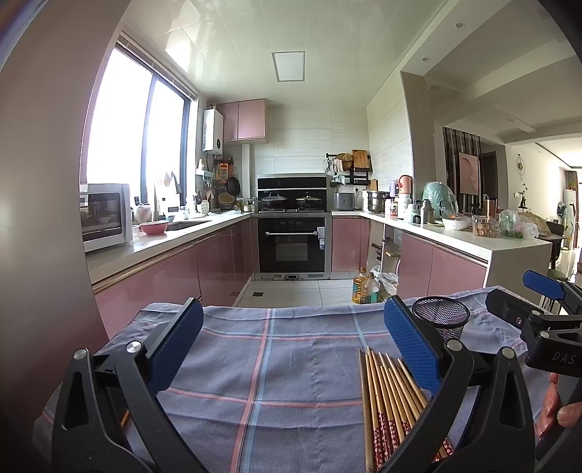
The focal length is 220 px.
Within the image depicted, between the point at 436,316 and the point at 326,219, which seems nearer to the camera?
the point at 436,316

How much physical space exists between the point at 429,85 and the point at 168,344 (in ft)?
9.97

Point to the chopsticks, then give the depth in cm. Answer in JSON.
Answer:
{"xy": [391, 400], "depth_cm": 20.2}

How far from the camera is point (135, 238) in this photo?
2.979ft

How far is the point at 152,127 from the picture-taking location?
157.3cm

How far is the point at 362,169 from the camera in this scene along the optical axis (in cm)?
287.7

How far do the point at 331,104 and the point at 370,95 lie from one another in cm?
61.2

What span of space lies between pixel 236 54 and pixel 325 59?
2.747 ft

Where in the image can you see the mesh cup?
(440, 318)

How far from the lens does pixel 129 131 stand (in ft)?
4.10

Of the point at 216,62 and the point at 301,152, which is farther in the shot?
the point at 301,152

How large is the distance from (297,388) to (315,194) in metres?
2.69

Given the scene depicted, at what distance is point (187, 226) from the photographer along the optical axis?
1672 mm

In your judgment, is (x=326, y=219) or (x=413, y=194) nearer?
(x=413, y=194)

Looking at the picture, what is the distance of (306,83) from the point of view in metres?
2.17

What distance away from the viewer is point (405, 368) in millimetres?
258

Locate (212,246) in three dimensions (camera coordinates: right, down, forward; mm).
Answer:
(-535, 74, 1429)

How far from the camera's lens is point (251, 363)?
0.30m

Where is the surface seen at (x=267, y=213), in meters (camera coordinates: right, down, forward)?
(-0.289, -0.248, 2.510)
